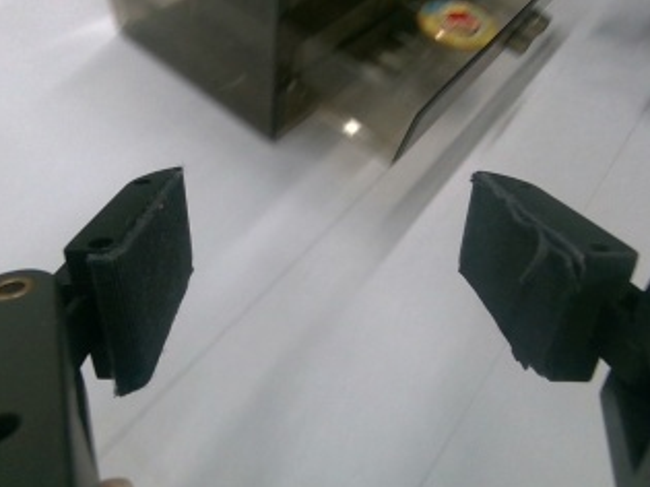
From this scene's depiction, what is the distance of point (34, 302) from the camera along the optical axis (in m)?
0.07

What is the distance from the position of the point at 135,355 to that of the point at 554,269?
0.08m

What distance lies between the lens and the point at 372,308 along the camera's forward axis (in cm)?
19.5

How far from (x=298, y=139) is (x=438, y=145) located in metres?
0.08

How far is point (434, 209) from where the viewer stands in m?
0.23

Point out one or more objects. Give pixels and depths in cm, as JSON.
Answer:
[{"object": "box", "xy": [273, 48], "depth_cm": 19.0}]

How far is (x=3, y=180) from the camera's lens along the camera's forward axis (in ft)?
0.67

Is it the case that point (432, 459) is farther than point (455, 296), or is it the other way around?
point (455, 296)

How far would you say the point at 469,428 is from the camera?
0.574 ft

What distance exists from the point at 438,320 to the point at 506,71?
7.50 inches

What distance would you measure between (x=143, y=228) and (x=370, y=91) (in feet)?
0.41

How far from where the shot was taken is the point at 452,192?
0.24 meters

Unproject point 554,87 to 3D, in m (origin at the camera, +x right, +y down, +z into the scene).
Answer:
(0.147, -0.100, 0.296)

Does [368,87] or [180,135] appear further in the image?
[180,135]

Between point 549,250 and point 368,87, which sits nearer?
point 549,250

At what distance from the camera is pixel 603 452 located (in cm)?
17.7

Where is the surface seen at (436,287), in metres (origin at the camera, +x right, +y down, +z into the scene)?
(0.050, 0.020, 0.205)

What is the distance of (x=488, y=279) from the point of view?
0.346 ft
